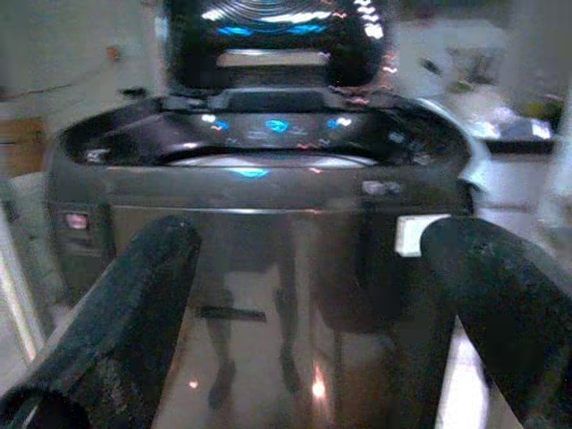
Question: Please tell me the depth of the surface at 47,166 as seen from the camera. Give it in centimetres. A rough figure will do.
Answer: About 48cm.

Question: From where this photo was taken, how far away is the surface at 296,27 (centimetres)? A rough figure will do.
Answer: About 66cm.

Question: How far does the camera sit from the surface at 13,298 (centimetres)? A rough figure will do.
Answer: About 49cm.

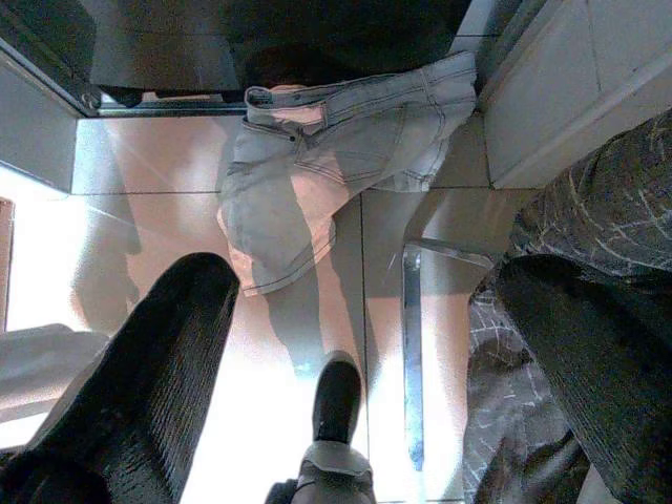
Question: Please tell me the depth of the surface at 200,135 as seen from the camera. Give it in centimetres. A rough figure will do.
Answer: About 67cm.

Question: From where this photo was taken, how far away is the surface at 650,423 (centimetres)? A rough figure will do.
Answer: About 6cm.

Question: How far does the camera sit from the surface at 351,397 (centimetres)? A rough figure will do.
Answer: About 62cm.

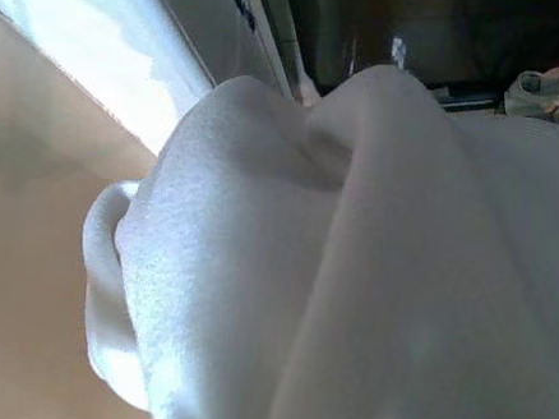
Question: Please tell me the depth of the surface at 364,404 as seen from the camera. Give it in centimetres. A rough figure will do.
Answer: About 7cm.

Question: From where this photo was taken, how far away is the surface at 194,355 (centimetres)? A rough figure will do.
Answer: About 7cm.

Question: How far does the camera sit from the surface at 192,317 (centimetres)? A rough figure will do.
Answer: About 7cm.

